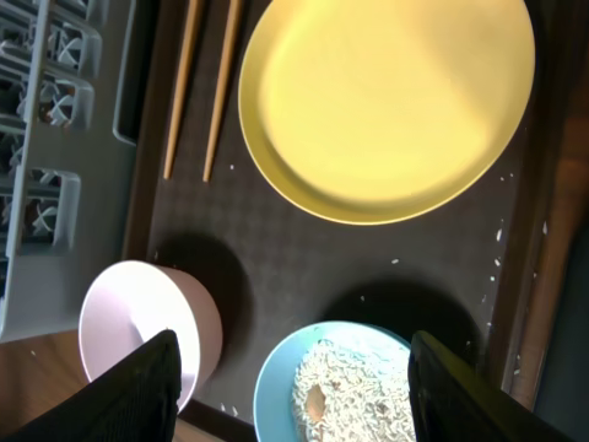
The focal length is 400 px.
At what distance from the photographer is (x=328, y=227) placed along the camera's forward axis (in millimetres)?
278

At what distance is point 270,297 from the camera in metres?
0.295

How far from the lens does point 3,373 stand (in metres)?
0.431

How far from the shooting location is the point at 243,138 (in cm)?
30.6

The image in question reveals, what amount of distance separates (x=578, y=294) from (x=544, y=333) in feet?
0.093

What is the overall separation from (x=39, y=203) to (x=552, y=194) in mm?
336

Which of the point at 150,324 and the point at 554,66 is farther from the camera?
the point at 150,324

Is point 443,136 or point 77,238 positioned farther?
point 77,238

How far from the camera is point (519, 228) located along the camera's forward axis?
0.229m

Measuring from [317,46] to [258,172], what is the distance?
99 millimetres

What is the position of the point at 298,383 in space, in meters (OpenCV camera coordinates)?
(0.003, 0.111, 0.273)

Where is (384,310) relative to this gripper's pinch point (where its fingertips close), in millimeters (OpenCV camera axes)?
(60, 24, 166)

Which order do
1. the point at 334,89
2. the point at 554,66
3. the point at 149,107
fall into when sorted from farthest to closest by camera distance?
the point at 149,107
the point at 334,89
the point at 554,66

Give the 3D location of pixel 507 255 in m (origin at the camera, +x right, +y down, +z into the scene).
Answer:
(0.124, 0.020, 0.231)

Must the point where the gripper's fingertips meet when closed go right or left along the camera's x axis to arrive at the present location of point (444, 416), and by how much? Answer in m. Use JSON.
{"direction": "right", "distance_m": 0.030}

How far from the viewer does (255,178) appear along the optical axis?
11.88 inches

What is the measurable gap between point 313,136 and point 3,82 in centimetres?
36.9

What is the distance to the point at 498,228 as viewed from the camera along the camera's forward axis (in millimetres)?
234

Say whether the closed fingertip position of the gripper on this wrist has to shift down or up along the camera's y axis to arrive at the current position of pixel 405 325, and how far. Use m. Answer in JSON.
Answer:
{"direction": "down", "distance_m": 0.033}

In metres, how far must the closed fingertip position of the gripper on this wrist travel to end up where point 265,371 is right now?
0.164

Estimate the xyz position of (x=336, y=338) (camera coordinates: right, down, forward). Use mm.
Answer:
(28, 79, 268)

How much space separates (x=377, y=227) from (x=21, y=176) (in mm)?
243

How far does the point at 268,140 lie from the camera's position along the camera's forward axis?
290 millimetres

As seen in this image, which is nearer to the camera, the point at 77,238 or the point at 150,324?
the point at 77,238

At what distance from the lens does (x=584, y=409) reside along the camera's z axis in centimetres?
21.6

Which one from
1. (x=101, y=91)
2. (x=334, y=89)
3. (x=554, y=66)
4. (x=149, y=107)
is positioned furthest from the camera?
(x=149, y=107)

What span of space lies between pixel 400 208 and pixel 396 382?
11.0 cm
